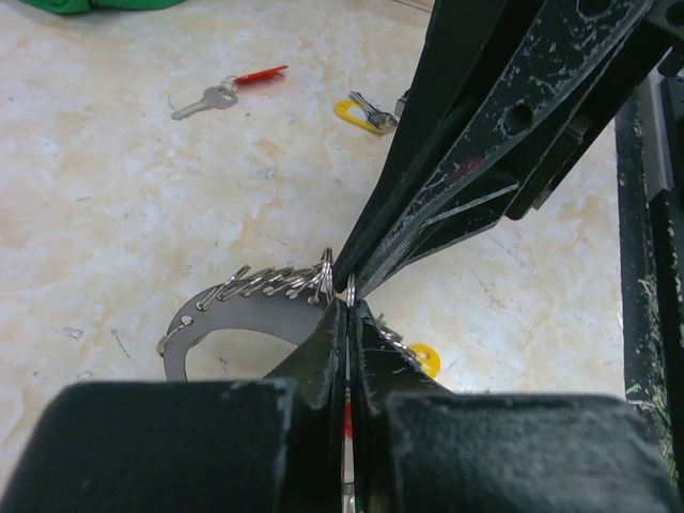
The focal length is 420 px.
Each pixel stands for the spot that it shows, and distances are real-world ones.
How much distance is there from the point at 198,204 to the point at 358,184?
0.112 metres

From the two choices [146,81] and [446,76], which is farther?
[146,81]

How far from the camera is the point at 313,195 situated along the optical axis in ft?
0.966

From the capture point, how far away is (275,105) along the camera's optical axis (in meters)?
0.336

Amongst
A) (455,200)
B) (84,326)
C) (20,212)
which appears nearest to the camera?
(455,200)

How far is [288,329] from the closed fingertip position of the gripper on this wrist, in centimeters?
2.9

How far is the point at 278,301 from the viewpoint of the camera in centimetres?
15.7

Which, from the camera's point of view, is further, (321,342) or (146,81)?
(146,81)

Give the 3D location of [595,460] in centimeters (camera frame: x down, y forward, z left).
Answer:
(1.5, 3.1, -1.9)

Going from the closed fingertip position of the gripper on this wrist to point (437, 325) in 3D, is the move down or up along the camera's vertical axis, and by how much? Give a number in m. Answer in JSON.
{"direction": "down", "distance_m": 0.023}

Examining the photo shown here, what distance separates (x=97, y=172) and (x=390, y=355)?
261 mm

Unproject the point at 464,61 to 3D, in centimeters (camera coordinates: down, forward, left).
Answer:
(-5.8, 12.3, -3.5)

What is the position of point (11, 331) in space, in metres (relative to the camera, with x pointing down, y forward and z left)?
(0.039, 0.215, 0.175)

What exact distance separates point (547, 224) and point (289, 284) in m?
0.238

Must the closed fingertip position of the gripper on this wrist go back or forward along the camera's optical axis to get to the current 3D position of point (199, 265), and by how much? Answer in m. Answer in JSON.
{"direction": "forward", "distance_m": 0.103}

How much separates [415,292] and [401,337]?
3.3 centimetres

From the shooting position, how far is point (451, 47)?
0.124 m

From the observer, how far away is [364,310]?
14.1 centimetres

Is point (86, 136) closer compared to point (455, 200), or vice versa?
point (455, 200)

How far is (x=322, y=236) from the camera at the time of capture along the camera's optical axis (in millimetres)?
277

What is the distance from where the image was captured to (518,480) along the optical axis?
0.100ft

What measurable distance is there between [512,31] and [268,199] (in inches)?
7.78

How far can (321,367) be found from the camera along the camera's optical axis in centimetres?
9.1

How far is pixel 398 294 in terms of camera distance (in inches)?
10.39

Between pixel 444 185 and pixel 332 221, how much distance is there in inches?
6.27

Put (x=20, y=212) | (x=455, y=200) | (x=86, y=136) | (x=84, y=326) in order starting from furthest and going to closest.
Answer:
1. (x=86, y=136)
2. (x=20, y=212)
3. (x=84, y=326)
4. (x=455, y=200)

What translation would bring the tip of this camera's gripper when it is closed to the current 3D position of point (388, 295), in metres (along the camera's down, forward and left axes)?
(0.005, 0.113, -0.025)
